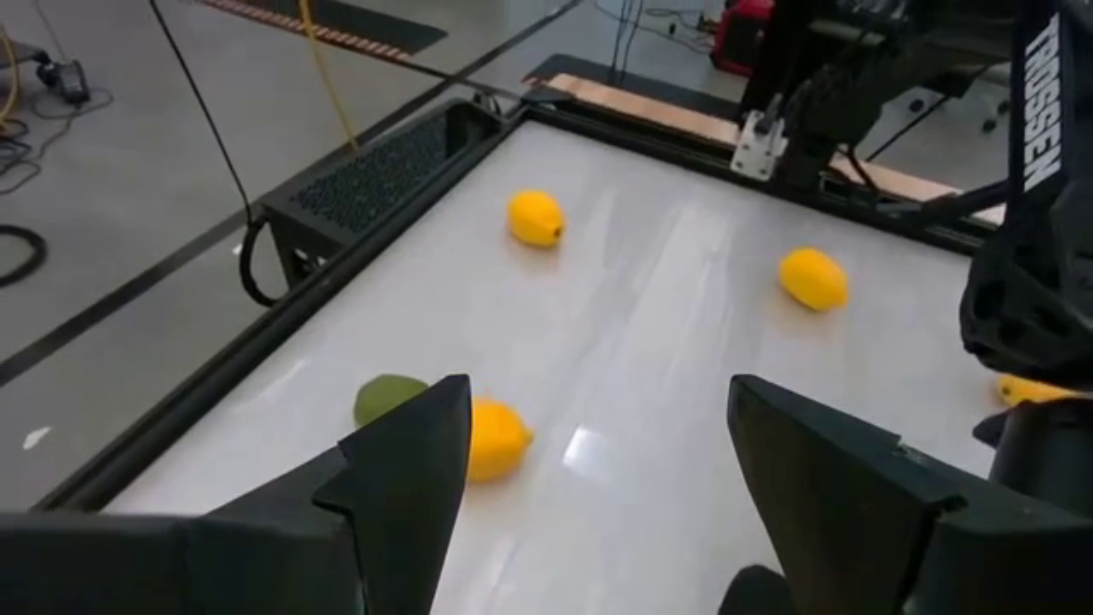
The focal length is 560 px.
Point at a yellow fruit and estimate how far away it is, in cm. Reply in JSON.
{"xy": [810, 272], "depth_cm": 52.8}
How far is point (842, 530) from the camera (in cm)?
7.2
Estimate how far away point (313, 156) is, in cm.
210.4
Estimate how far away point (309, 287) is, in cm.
46.8
